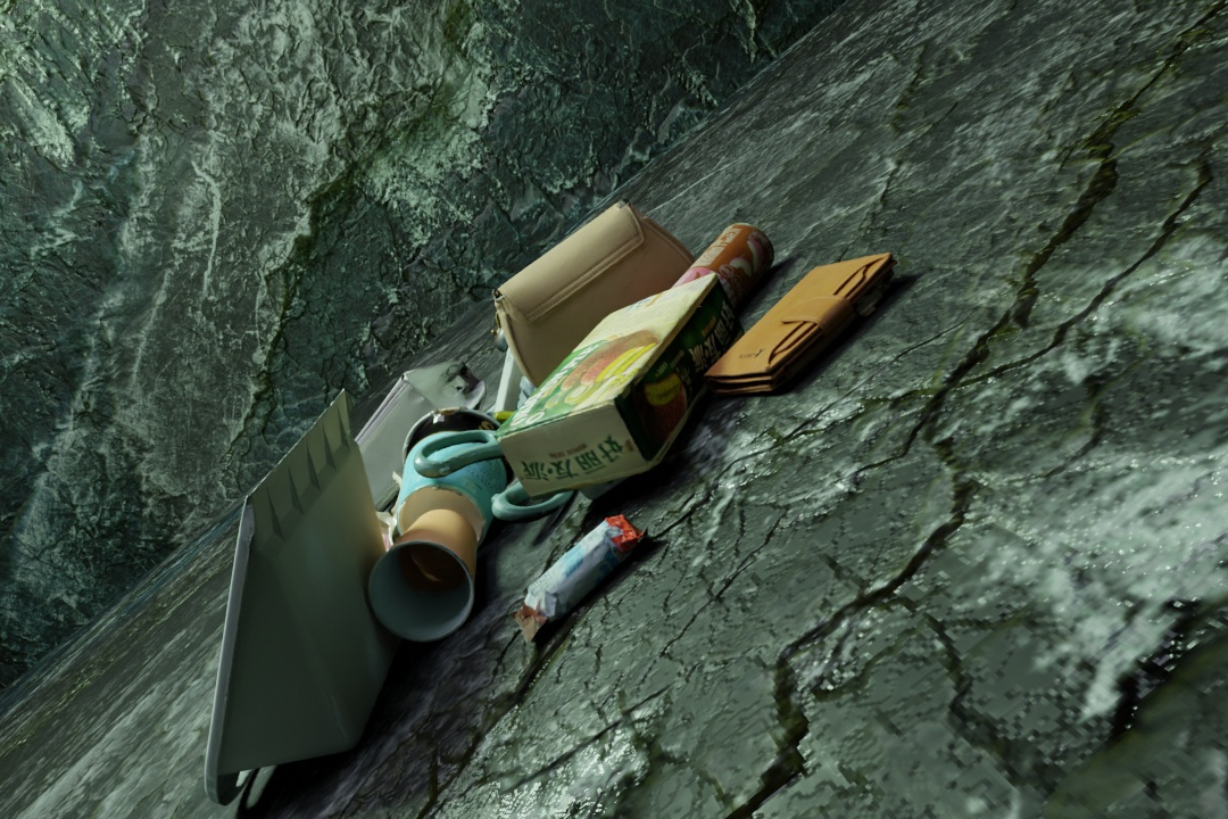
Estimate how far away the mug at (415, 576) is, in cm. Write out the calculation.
Opposite edges: (425, 512), (425, 642)
Real size ≈ 10.2 cm
Apparent size = 642 − 512 = 130 px
Focal length ≈ 1040 px
Depth = focal length × real size ÷ apparent size = 1040 × 10.2 ÷ 130 = 81.6 cm
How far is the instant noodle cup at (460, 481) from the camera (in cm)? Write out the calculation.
Opposite edges: (480, 411), (480, 540)
Real size ≈ 11.7 cm
Apparent size = 540 − 411 = 129 px
Depth = focal length × real size ÷ apparent size = 1040 × 11.7 ÷ 129 = 94.3 cm
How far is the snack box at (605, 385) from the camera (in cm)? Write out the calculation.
Opposite edges: (723, 287), (529, 494)
Real size ≈ 22.5 cm
Apparent size = √((723 − 529)² + (494 − 287)²) = 284 px
Depth = focal length × real size ÷ apparent size = 1040 × 22.5 ÷ 284 = 82.4 cm
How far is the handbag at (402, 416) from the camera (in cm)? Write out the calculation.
Opposite edges: (482, 381), (374, 503)
Real size ≈ 19.2 cm
Apparent size = √((482 − 374)² + (503 − 381)²) = 163 px
Depth = focal length × real size ÷ apparent size = 1040 × 19.2 ÷ 163 = 122.5 cm
